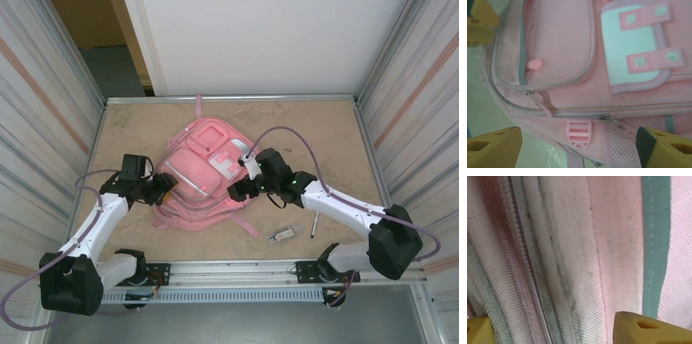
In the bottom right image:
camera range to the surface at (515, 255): 9 centimetres
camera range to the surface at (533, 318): 10 centimetres
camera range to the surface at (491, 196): 8 centimetres
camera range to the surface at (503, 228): 9 centimetres
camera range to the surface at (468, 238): 8 centimetres
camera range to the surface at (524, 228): 9 centimetres
